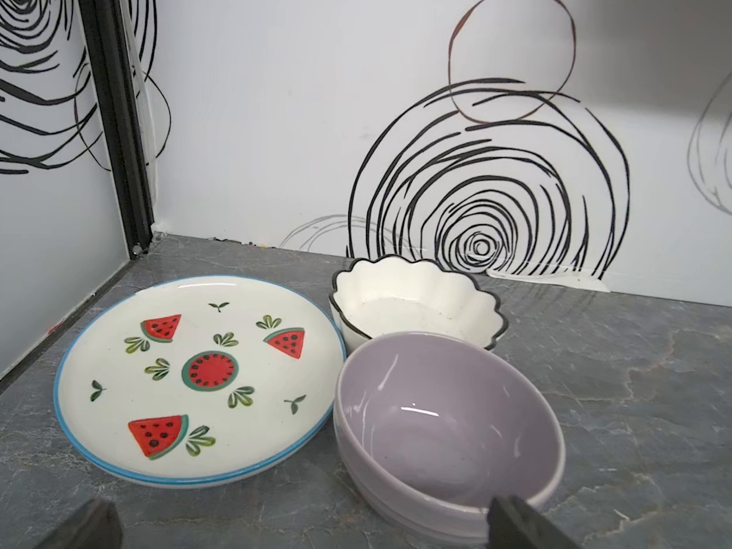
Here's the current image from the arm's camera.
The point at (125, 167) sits 44 cm from the camera.
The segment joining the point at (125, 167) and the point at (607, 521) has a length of 54 cm.
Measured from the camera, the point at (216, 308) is 34 cm away.
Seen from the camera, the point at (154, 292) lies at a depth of 33 cm.
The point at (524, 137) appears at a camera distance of 47 cm.
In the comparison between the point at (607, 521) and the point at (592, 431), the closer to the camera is the point at (607, 521).
